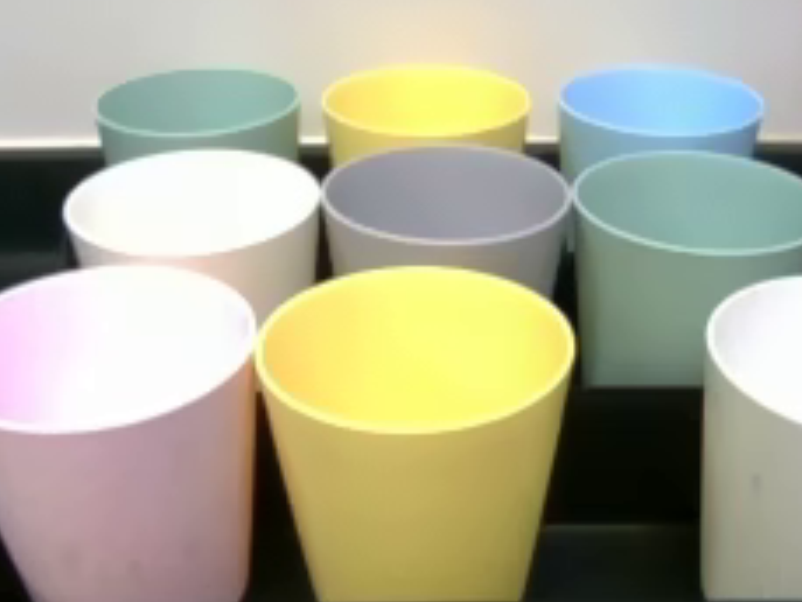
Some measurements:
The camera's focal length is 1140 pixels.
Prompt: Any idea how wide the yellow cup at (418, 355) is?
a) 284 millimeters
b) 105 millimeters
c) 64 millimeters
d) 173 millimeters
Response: c

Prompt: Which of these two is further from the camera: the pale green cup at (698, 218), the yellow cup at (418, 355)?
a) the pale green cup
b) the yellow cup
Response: a

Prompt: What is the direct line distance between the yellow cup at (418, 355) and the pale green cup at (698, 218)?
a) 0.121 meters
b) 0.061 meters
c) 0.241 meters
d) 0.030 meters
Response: a

